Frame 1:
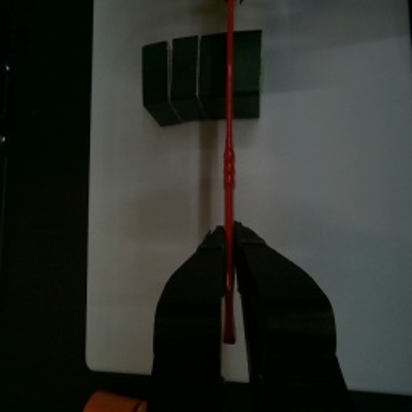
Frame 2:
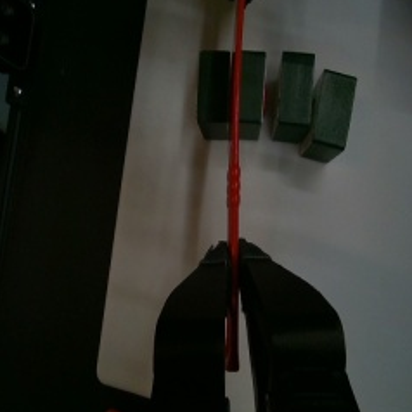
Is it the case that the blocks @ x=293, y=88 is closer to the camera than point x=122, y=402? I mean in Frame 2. yes
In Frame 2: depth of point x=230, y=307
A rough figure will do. 11 centimetres
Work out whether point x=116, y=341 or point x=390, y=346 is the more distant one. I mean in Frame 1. point x=116, y=341
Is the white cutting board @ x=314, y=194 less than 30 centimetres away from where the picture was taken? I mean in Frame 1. yes
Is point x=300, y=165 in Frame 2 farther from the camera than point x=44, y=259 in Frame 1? no
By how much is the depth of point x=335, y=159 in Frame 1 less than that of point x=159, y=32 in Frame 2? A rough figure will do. 3 centimetres
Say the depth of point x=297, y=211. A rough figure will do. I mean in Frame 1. 19 centimetres
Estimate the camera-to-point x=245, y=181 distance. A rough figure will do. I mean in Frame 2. 20 centimetres
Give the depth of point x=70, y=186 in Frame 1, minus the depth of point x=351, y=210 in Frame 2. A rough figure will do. 4 centimetres
